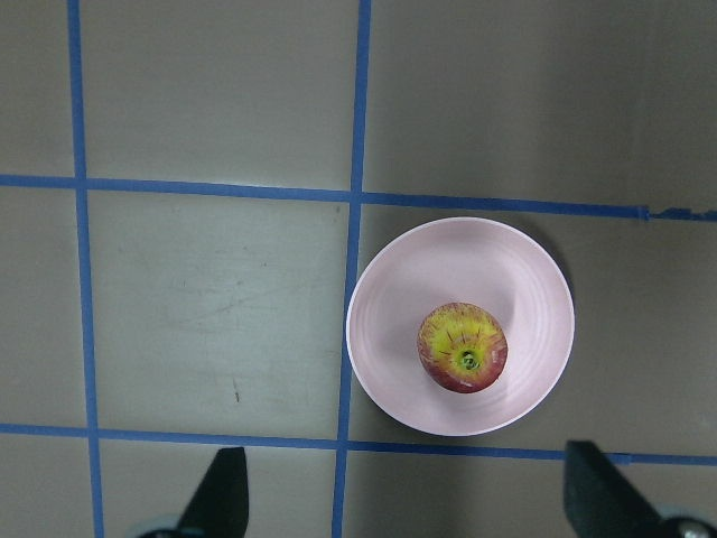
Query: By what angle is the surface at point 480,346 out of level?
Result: 5°.
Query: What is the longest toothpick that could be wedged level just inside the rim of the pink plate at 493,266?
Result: 19.1 centimeters.
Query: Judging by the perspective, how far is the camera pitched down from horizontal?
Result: 78°.
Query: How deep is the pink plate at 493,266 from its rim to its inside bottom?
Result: 2.4 centimeters.
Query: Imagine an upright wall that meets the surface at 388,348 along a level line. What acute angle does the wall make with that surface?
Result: 82°.
